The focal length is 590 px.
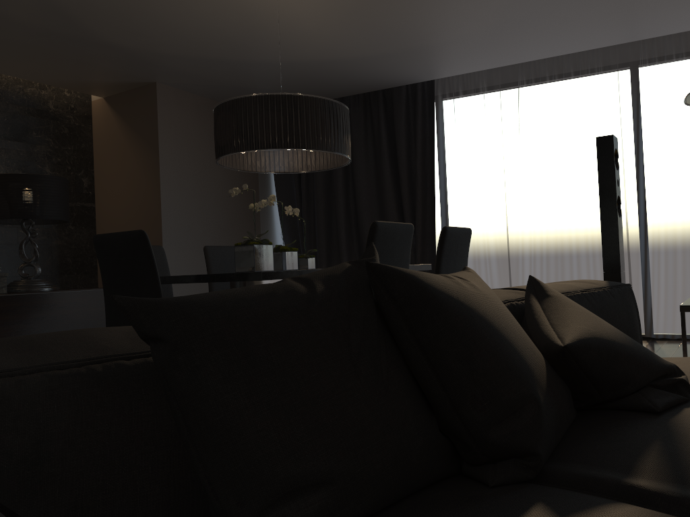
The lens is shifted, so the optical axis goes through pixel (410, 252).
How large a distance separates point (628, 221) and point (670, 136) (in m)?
0.81

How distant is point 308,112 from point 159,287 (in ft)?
4.14

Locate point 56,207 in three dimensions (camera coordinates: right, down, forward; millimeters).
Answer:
(-2879, -371, 4823)

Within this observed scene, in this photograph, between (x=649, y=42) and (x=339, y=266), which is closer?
(x=339, y=266)

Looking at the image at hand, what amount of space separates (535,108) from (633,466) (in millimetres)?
5155

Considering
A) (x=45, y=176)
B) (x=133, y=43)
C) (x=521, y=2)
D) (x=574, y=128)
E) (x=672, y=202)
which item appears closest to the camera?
(x=521, y=2)

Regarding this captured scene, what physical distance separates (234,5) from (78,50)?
151 centimetres

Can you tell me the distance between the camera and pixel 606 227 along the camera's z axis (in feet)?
8.25

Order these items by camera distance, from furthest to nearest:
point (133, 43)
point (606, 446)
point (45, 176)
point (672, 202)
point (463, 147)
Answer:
1. point (463, 147)
2. point (672, 202)
3. point (45, 176)
4. point (133, 43)
5. point (606, 446)

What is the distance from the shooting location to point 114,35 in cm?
424

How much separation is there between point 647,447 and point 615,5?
391cm

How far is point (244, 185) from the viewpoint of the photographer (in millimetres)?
3357

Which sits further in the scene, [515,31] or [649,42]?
[649,42]

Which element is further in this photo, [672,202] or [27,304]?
[672,202]

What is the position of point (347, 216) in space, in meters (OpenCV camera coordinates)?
(-0.67, -0.38, 6.28)

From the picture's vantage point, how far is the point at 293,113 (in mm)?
3215

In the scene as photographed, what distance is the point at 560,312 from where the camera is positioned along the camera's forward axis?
1331 mm

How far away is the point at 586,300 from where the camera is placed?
1824 millimetres

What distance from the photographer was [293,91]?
575cm

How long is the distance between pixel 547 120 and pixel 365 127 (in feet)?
6.16

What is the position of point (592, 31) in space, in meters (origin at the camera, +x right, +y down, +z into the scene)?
(1.41, -1.71, 4.58)

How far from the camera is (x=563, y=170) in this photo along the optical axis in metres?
5.57

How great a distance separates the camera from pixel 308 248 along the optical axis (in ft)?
21.1
